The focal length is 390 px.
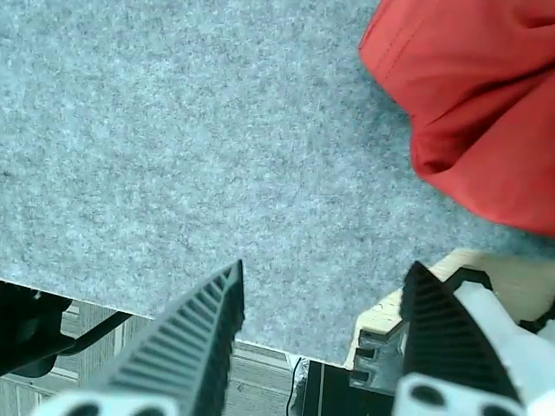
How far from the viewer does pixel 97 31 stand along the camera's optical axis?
0.683 feet

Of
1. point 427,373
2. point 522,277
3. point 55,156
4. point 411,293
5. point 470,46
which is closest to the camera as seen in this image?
point 427,373

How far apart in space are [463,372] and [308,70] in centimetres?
15.6

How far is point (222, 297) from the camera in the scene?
10.8 cm

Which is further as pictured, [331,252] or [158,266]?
[158,266]

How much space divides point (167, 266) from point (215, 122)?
0.10m

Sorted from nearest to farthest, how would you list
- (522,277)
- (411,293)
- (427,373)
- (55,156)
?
1. (427,373)
2. (411,293)
3. (522,277)
4. (55,156)

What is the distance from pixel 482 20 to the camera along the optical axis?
17.3 cm

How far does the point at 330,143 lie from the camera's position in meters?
0.20

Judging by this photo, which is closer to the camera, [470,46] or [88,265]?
[470,46]

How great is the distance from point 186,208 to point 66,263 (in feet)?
0.31

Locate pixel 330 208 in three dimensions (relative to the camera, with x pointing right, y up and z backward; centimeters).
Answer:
(3.0, 0.0, -21.5)

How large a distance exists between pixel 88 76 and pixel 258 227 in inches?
4.95

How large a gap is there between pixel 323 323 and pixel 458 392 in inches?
6.52

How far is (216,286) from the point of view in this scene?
11.3cm

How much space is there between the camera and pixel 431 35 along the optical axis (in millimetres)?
177

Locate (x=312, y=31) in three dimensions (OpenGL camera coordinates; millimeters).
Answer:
(18, 86, -191)

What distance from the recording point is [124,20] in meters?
0.20

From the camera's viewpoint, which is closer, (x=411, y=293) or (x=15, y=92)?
(x=411, y=293)

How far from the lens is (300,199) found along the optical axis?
21.7 cm

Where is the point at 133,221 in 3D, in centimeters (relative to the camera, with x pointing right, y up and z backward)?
(-8.6, -0.8, -23.8)

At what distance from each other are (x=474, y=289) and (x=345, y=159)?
0.10 m

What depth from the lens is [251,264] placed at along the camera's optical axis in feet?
0.77
